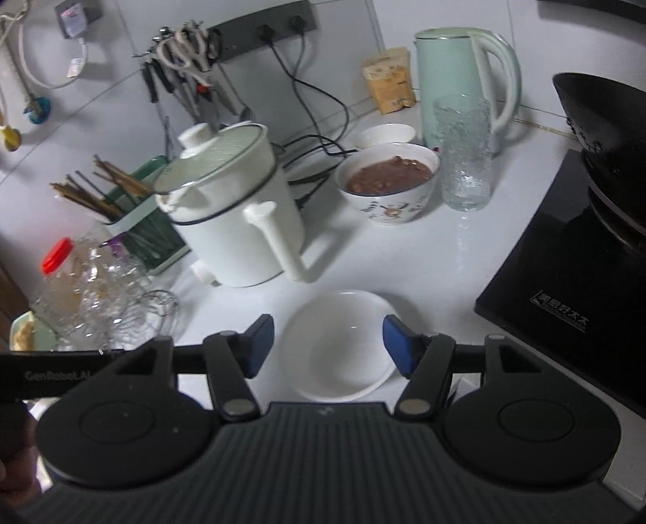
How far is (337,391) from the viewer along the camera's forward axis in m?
0.262

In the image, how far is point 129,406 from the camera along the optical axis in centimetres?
4.7

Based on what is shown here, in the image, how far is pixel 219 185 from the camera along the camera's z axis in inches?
12.14

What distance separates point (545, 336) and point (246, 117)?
1.904 ft

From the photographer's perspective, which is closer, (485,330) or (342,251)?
(485,330)

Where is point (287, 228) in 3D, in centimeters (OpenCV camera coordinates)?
(-5.4, -2.5, 40.2)

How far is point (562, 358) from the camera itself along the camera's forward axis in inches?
8.16

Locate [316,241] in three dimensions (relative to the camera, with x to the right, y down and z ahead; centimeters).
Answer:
(-1.7, -0.8, 44.9)

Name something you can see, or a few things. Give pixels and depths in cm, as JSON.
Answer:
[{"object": "cooktop", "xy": [565, 282], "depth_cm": 25.8}, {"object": "empty white bowl", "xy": [337, 346], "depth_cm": 30.7}]

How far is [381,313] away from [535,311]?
16.7cm

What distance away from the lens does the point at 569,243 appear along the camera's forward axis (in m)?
0.290

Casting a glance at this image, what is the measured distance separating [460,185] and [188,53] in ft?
1.545

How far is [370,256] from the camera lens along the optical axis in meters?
0.395

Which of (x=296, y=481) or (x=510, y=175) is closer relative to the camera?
(x=296, y=481)

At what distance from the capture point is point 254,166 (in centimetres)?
33.2

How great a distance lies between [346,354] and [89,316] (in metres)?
0.332

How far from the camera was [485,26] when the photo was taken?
0.465 meters

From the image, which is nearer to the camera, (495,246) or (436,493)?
(436,493)
